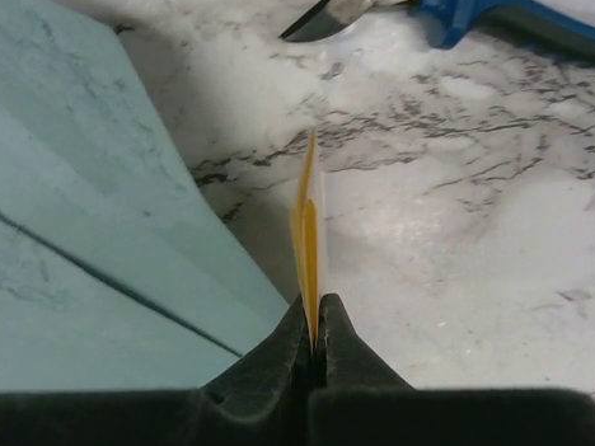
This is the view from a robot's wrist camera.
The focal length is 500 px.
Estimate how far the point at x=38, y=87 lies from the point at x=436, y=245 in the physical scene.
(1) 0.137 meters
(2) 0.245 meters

(1) 0.137 meters

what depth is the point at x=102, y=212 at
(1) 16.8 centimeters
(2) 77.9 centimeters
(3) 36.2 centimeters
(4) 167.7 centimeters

(1) 16.8 centimeters

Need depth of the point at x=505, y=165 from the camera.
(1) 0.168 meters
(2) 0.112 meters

(1) 0.168 meters

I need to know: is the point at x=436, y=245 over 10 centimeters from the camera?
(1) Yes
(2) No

(1) Yes

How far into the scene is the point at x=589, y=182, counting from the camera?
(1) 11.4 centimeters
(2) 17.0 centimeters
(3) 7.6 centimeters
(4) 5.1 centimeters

(2) 17.0 centimeters

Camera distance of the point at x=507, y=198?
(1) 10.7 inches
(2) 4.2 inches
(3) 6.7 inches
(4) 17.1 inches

(3) 6.7 inches

